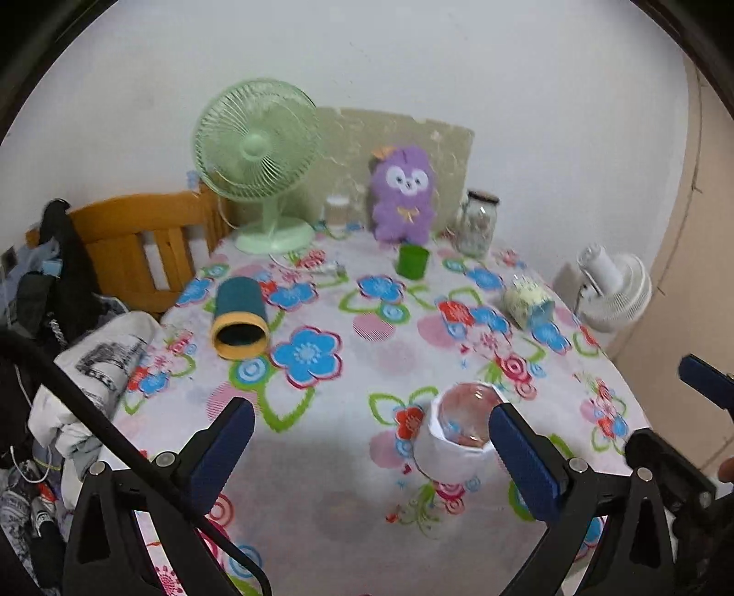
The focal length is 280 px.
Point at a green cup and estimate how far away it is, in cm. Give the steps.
Position in the image: (413, 260)
Opposite edges: (397, 258), (426, 265)
Apparent size = sqrt((426 - 397)**2 + (265 - 258)**2) = 30 px
Actual size ~ 4.9 cm
Depth = focal length * actual size / apparent size = 280 * 4.9 / 30 = 45.7 cm
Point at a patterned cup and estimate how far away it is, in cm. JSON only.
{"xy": [527, 300], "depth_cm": 36.3}
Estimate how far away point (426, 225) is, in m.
0.57
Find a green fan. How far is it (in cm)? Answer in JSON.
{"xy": [257, 155], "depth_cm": 34.9}
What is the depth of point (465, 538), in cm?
16.7
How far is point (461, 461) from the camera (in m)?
0.17
